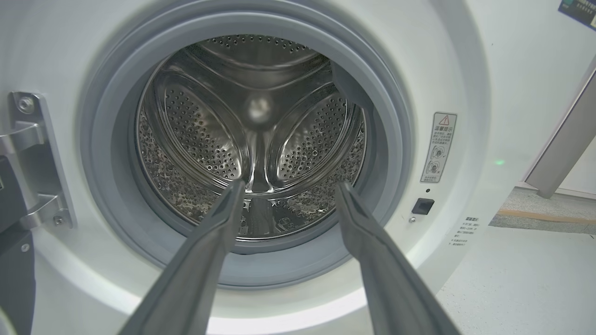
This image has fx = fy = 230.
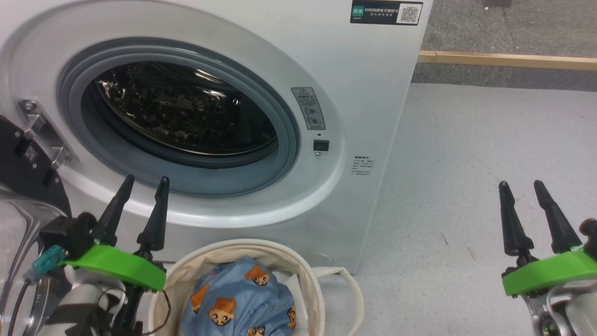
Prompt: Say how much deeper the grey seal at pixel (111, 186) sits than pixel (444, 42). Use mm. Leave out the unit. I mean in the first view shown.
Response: 36

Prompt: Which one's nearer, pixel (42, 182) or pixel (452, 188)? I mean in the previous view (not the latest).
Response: pixel (42, 182)

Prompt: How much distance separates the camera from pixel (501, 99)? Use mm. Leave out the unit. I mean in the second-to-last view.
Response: 201

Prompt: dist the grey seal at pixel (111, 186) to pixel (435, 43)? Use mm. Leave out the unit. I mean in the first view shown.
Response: 317

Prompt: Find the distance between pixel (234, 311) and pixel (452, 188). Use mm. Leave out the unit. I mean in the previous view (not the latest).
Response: 334

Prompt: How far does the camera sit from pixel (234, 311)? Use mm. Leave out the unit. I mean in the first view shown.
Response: 325

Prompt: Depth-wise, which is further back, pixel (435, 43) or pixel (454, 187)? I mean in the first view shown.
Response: pixel (454, 187)

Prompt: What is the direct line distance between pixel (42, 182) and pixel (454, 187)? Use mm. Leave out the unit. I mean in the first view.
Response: 410

